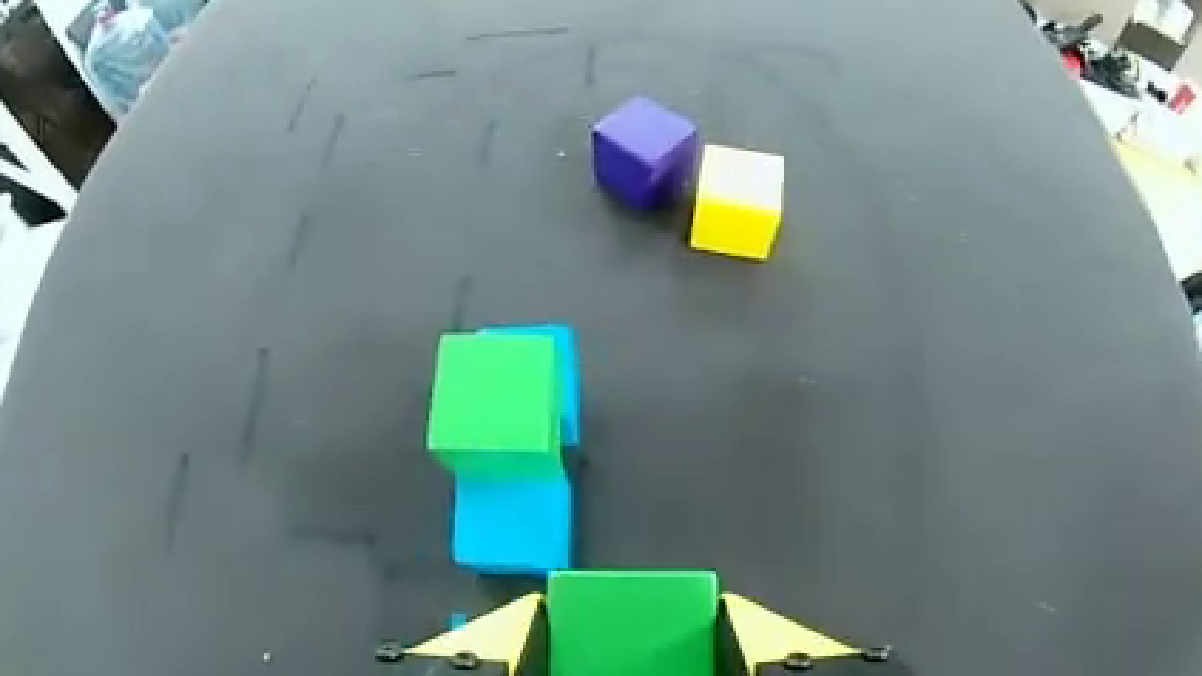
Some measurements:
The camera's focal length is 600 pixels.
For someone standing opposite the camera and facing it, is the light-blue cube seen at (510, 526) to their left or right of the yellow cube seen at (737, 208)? right
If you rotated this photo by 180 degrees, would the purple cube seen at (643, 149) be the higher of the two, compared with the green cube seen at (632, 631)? no
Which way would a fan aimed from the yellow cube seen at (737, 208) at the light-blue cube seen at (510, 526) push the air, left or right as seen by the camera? left
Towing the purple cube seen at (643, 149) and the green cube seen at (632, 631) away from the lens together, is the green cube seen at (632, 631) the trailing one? yes
